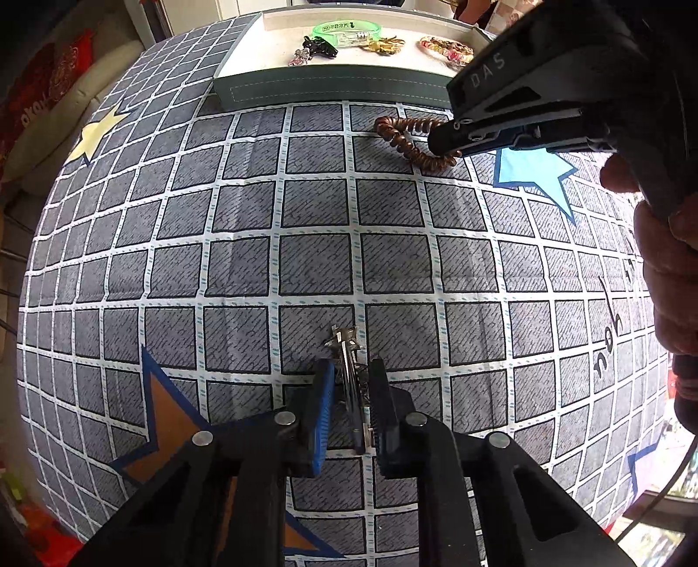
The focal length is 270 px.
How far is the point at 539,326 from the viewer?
139 millimetres

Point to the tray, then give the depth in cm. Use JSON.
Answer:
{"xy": [332, 90], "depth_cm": 15.7}

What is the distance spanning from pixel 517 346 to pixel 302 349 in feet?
0.398

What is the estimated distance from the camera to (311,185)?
150 mm

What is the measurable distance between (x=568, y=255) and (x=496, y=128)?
122 millimetres

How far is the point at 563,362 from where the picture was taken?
0.443 feet

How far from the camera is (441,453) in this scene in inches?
2.43

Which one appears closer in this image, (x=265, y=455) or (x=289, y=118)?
(x=265, y=455)

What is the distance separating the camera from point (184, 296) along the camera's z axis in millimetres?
129

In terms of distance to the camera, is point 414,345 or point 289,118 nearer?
point 414,345

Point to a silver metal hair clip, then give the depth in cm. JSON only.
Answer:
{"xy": [348, 375], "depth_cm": 12.3}

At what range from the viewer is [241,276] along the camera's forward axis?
5.27 inches

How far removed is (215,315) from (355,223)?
0.296 feet

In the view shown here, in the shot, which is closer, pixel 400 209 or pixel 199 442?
pixel 199 442

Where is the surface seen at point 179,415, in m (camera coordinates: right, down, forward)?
(-0.094, 0.065, 0.116)

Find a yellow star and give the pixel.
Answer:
[94,135]

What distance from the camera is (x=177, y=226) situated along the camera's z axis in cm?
13.8

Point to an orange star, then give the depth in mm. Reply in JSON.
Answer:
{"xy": [168, 428], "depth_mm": 113}

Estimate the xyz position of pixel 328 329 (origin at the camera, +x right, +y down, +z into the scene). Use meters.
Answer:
(-0.011, 0.015, 0.131)

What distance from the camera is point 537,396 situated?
0.424 feet

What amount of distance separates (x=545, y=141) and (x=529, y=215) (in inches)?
2.46
